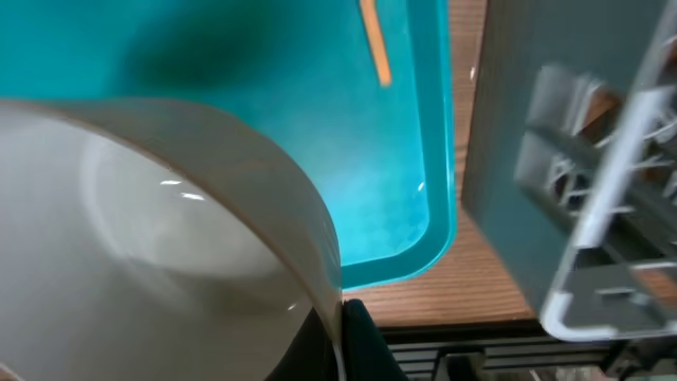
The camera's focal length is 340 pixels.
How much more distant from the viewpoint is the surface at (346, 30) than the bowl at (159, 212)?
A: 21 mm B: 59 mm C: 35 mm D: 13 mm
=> B
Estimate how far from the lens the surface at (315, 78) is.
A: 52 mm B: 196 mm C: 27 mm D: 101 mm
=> B
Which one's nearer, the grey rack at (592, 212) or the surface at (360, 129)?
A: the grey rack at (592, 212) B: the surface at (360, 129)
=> A
